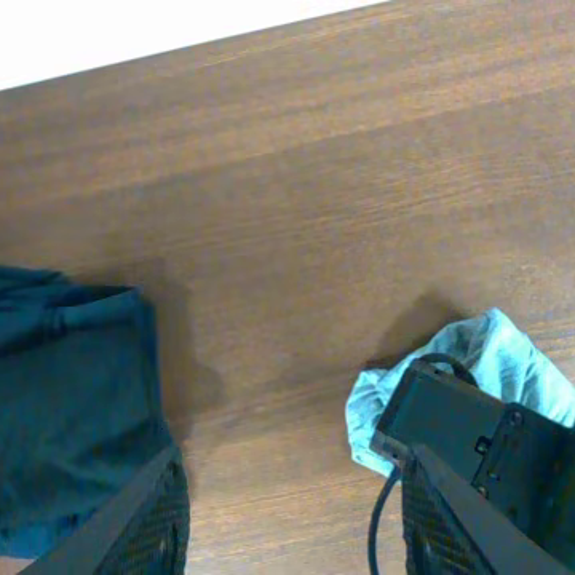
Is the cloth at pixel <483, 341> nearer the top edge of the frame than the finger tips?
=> Yes.
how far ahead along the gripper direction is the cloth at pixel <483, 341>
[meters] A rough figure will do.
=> The cloth at pixel <483, 341>: 0.32 m.
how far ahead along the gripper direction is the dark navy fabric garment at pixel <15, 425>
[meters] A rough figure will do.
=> The dark navy fabric garment at pixel <15, 425>: 0.26 m.
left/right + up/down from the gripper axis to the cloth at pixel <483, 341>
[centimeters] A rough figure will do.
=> To center the cloth at pixel <483, 341> on the tool axis, the gripper moves 16 cm to the right and 17 cm down.
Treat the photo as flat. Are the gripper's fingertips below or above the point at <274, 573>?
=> The gripper's fingertips appear above the point at <274, 573> in the photo.
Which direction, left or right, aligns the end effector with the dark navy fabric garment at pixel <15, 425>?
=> I'm going with left.
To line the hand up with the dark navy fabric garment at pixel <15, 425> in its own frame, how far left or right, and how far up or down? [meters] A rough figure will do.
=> To center the dark navy fabric garment at pixel <15, 425> on the tool axis, the gripper moves 0.23 m to the left and 0.22 m down.
